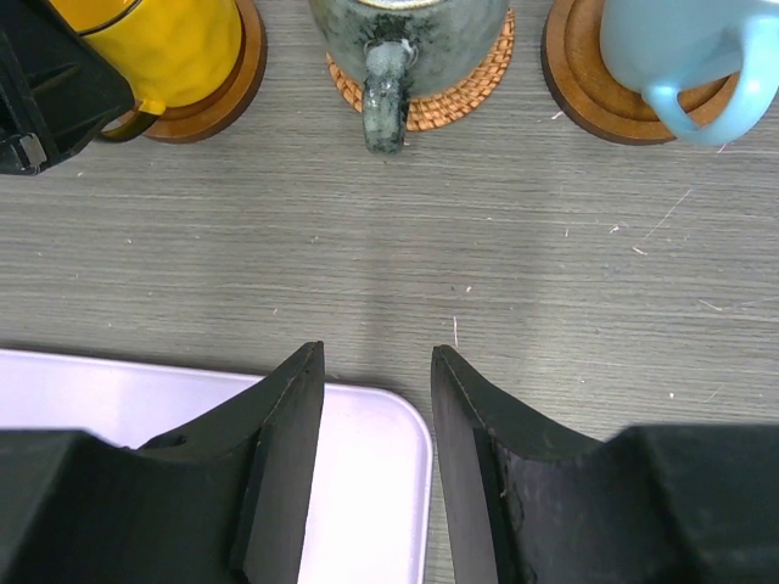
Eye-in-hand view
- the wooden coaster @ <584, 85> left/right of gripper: Right
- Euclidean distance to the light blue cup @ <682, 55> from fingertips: 179 mm
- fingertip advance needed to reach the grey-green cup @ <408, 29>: 124 mm
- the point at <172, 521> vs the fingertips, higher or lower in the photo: Lower
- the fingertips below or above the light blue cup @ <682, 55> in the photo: Below
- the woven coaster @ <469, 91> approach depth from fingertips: 177 mm
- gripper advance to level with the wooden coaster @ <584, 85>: 170 mm
